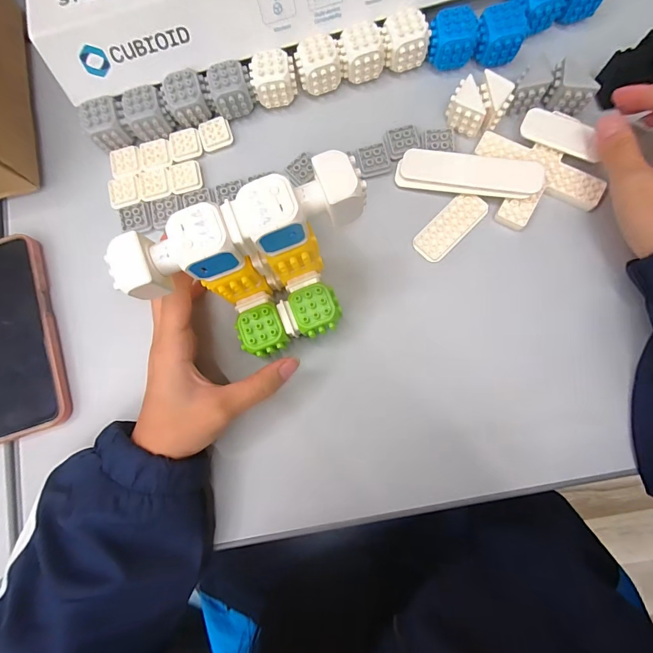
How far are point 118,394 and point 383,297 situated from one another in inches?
9.62

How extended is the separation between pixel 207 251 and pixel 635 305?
0.307 meters

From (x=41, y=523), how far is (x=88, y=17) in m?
0.378

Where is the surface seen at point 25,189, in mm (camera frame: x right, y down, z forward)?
(-272, -124, 334)

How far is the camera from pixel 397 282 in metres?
0.311

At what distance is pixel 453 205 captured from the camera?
306 mm

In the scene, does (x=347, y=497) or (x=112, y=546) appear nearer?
(x=112, y=546)

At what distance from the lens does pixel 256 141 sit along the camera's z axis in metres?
0.334

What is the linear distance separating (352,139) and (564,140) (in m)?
0.171

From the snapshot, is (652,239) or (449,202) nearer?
(652,239)

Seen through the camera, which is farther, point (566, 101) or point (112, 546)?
point (566, 101)

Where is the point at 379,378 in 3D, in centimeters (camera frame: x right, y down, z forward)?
(4.3, 4.2, 30.0)

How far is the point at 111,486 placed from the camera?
24.1 centimetres

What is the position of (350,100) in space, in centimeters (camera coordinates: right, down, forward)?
(2.2, -20.4, 33.4)

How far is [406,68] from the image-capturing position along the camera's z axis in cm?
32.1

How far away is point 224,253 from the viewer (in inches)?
7.65

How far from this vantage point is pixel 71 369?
1.022 ft

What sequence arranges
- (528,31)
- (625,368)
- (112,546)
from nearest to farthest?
(112,546) < (625,368) < (528,31)

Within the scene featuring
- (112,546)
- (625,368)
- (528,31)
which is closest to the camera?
(112,546)

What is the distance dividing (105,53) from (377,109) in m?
0.228

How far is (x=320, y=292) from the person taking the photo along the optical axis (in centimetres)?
26.4

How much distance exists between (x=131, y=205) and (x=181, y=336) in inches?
6.30

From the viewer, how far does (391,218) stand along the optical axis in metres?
0.314
